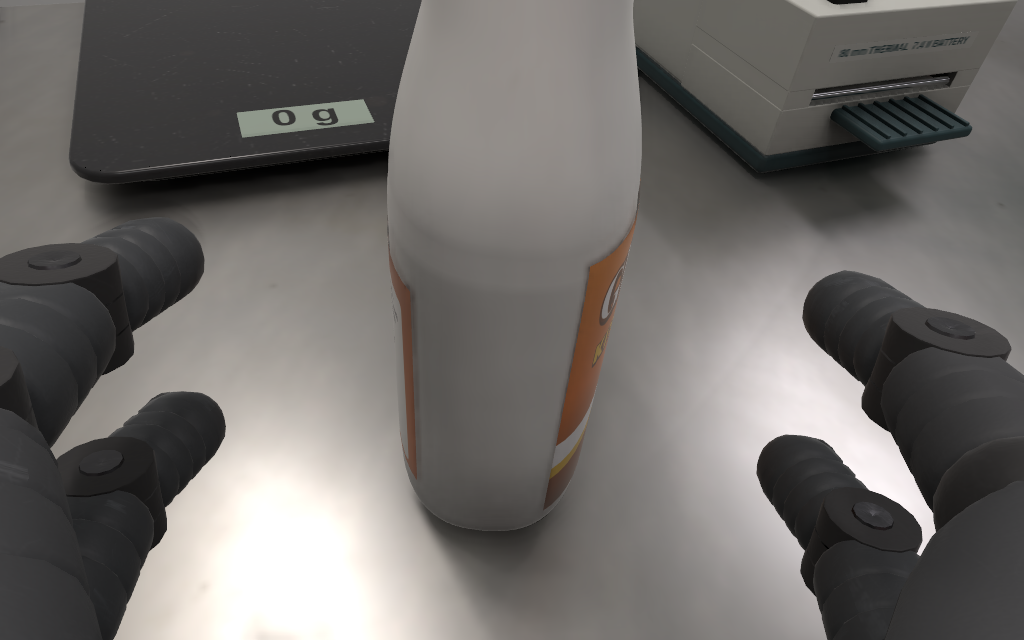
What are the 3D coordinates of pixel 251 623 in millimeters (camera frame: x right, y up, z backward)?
(-66, -77, -176)

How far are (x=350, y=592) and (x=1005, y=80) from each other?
1.742ft

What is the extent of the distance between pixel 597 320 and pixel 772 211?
22.0 centimetres

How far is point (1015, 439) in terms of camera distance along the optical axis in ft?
0.253

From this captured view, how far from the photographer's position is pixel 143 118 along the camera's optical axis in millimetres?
315

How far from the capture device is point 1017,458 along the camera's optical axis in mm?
74

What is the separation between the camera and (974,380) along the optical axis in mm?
89

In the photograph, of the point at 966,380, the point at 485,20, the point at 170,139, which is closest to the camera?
the point at 966,380

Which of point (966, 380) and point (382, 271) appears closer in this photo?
point (966, 380)

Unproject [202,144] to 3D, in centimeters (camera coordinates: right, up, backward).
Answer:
(-13.6, 7.7, -30.3)

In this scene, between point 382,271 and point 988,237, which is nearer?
point 382,271

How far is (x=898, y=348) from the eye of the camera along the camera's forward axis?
103 millimetres

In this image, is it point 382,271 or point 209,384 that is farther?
point 382,271

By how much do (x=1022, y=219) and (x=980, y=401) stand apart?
33.0 centimetres

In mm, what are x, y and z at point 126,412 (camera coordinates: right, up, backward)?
(-123, -29, -219)

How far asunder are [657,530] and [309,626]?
100 mm

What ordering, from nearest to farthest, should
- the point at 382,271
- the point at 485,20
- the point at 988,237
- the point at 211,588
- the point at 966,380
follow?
the point at 966,380 → the point at 485,20 → the point at 211,588 → the point at 382,271 → the point at 988,237

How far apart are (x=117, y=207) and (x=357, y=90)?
12.6cm

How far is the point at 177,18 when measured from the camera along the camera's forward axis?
398mm

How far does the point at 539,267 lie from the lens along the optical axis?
0.128m

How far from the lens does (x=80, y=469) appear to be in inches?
4.50

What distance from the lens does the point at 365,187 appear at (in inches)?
12.60

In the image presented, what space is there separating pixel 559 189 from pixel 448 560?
0.117m
